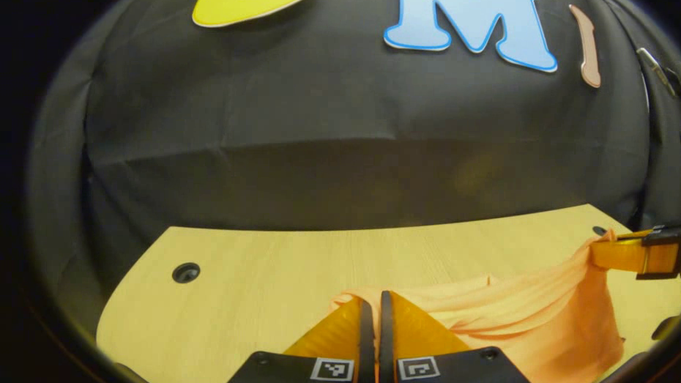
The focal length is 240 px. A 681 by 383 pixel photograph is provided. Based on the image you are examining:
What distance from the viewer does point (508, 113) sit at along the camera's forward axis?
13.21 inches

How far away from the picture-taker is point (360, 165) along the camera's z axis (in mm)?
400

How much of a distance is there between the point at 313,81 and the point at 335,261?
0.333 meters

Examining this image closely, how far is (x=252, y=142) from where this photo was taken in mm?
391

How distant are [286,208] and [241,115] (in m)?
0.213

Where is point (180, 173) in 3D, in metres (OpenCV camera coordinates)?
(-0.349, -0.041, 0.419)

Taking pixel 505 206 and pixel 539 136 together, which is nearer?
pixel 539 136

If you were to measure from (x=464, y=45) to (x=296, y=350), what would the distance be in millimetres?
505

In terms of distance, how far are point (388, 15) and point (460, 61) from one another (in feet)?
0.534

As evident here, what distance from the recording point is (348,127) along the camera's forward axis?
37.6cm

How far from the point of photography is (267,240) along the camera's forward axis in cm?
41.7

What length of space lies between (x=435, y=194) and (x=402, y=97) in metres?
0.212

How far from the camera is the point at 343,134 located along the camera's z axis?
380 mm

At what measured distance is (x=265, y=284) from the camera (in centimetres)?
31.3

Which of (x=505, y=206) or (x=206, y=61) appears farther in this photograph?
(x=505, y=206)

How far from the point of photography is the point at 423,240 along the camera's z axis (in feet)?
1.275

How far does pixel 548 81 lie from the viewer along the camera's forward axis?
29.3 cm

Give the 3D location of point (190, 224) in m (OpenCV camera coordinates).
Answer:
(-0.360, 0.086, 0.471)

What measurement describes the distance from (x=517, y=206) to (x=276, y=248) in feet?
1.709

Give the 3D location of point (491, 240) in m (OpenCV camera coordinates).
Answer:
(0.273, 0.104, 0.355)

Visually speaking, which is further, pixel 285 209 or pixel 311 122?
pixel 285 209
